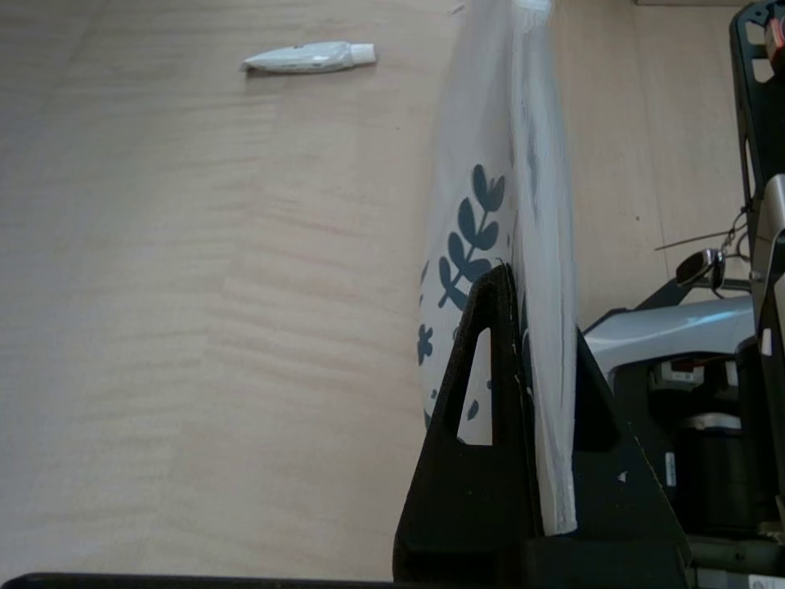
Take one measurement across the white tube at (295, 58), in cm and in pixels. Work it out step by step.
True span ≈ 7.3 cm
Edges: (242, 63), (375, 53)
Span in the image = √((375 − 242)² + (63 − 53)²) = 133 px
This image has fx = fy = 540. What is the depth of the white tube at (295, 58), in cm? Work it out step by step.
Distance from the camera = focal length × true span ÷ span in the image = 540 × 7.3 ÷ 133 = 29.6 cm
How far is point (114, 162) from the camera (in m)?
0.271
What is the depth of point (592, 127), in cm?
125.2
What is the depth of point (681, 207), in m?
1.162
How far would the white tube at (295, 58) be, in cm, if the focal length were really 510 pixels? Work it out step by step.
Distance from the camera = focal length × true span ÷ span in the image = 510 × 7.3 ÷ 133 = 28.0 cm
